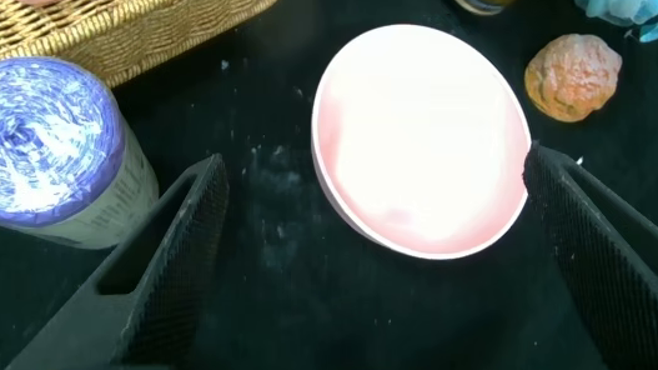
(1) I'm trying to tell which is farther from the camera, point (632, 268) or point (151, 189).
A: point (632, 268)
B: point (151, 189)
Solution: B
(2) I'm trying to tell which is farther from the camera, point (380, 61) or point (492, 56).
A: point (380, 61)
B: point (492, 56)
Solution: B
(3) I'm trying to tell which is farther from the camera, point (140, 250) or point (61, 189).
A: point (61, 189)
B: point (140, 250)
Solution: A
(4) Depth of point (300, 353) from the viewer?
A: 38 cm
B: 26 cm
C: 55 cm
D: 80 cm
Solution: B
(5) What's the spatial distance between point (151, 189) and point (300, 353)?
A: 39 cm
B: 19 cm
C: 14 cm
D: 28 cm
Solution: C
